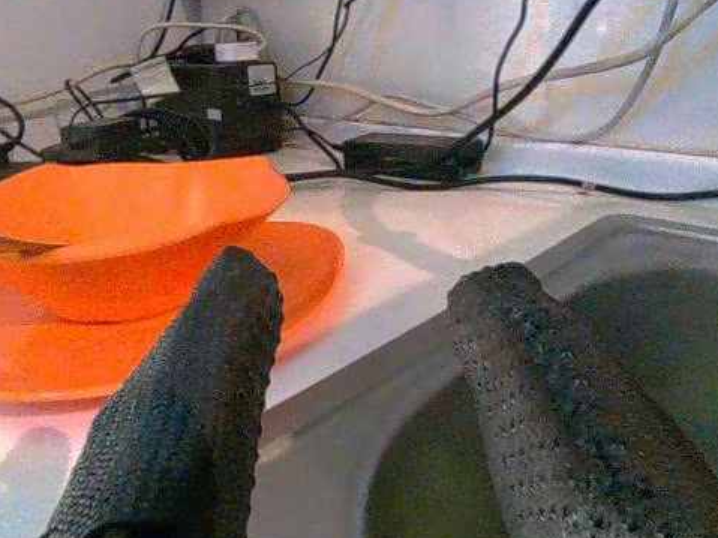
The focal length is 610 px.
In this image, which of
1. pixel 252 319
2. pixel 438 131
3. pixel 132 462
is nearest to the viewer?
pixel 132 462

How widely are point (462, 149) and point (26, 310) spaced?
388 mm

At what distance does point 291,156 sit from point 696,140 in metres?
0.407

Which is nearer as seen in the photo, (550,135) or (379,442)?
(379,442)

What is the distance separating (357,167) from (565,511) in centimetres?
55.7

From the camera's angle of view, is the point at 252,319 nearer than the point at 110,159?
Yes

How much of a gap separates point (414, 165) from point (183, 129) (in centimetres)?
25.3

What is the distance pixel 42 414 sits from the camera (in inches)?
9.31

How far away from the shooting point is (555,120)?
530 mm

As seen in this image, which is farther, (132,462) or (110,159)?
(110,159)

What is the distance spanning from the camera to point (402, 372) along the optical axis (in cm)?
26.6

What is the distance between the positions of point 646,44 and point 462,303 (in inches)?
15.78

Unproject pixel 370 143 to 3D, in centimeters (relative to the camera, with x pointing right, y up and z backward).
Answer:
(1.1, 12.7, -60.0)

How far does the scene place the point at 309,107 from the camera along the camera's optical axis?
0.720 meters

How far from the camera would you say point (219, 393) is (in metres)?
0.071

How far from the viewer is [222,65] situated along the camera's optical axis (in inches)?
26.63

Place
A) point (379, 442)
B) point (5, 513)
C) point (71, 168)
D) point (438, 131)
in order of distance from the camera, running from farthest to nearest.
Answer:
1. point (438, 131)
2. point (71, 168)
3. point (379, 442)
4. point (5, 513)

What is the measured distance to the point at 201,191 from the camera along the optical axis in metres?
0.381

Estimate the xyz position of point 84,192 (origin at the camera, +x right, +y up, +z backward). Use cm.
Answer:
(-18.2, 5.1, -38.7)

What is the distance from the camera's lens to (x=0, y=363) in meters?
0.257

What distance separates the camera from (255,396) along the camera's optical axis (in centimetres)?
8.3

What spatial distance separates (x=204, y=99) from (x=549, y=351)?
669 mm

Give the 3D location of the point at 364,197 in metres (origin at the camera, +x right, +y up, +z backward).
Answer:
(0.005, 0.064, -0.531)
